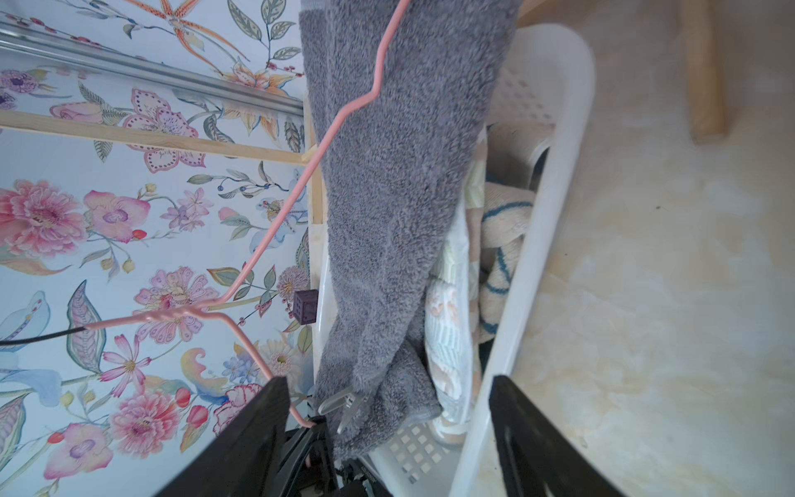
1. On the screen, to get to the pale grey clothespin at (x=343, y=401), which vertical direction does the blue-and-white towel at (x=504, y=241) need to take? Return JSON.
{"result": "down"}
2. in the image, relative to the blue-and-white towel at (x=504, y=241), is the pale grey clothespin at (x=343, y=401) left or right? Return JSON.
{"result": "left"}
